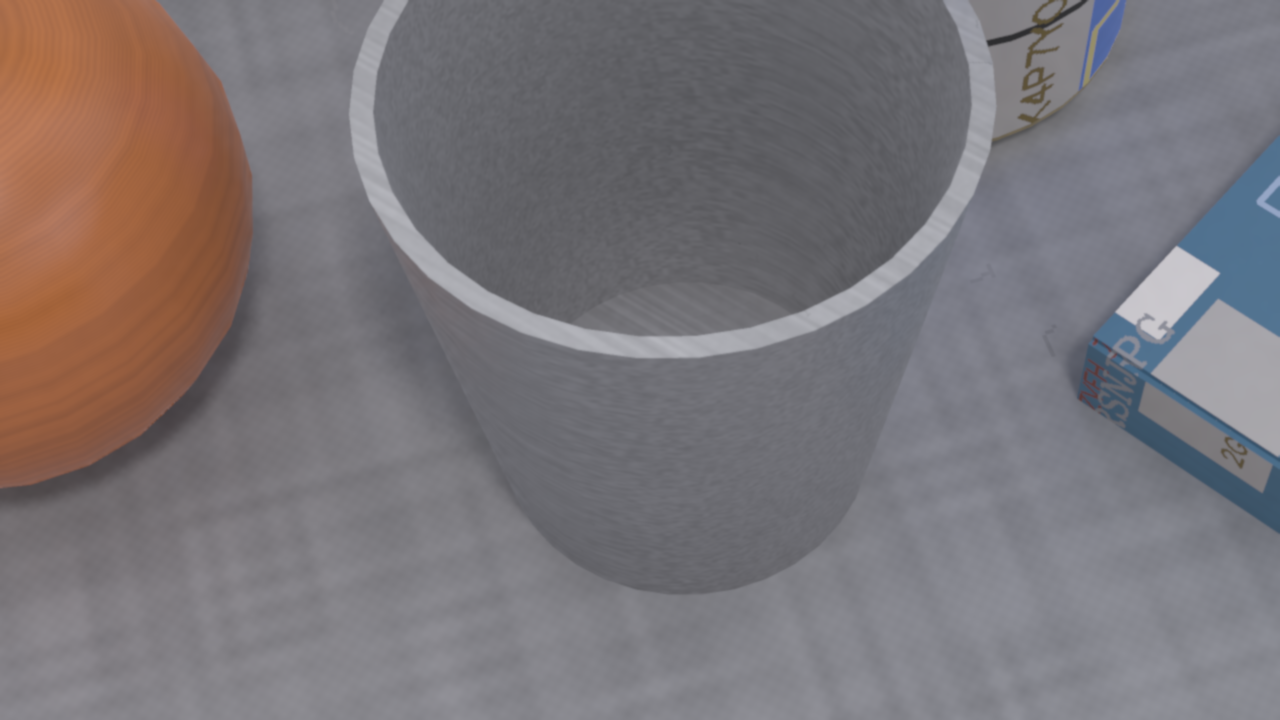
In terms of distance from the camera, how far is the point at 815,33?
33.1cm

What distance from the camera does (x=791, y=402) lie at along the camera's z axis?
294mm

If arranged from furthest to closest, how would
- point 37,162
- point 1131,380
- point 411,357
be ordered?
point 411,357 > point 1131,380 > point 37,162

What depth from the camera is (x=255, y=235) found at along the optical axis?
1.282 ft

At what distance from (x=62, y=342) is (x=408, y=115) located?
0.183ft

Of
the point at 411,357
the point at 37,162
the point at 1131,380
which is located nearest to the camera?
the point at 37,162

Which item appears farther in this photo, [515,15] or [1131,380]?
[1131,380]

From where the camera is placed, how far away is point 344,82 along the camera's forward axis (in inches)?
16.05

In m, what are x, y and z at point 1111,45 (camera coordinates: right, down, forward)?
(0.079, -0.052, 0.397)

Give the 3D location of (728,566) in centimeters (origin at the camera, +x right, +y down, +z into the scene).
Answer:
(1.3, 3.0, 34.2)

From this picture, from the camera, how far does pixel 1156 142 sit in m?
0.394

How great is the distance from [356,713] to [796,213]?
98mm

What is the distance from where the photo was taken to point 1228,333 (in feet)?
1.159

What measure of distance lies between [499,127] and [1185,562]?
119 mm

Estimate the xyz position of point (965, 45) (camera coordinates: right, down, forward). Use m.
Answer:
(0.041, -0.040, 0.300)

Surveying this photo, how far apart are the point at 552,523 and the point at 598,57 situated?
0.067 meters

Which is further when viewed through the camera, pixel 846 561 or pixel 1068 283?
pixel 1068 283

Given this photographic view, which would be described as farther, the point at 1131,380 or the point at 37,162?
the point at 1131,380

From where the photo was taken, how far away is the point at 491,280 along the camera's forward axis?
34.8 centimetres

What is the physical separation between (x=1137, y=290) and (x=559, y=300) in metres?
0.088

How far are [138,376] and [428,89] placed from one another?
58 millimetres

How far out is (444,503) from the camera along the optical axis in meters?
0.362

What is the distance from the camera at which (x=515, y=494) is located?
35.7 cm
